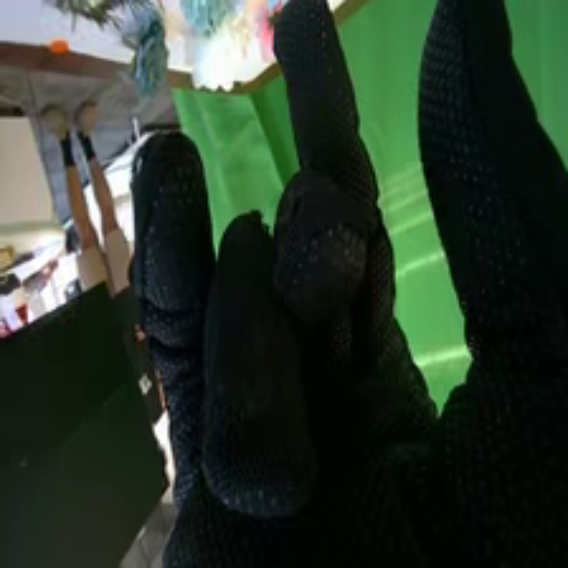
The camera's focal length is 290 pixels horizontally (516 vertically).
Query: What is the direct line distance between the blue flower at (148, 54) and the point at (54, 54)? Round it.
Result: 7 cm.
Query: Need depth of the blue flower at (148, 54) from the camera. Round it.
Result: 25 cm.
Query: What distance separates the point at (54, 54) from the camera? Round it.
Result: 24 cm.
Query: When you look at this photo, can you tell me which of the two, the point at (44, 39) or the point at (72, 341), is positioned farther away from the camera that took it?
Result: The point at (72, 341).
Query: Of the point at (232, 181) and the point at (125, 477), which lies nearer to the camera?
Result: The point at (125, 477).
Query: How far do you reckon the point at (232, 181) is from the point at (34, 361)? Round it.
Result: 55 cm.
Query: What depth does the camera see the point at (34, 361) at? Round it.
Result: 59 cm.
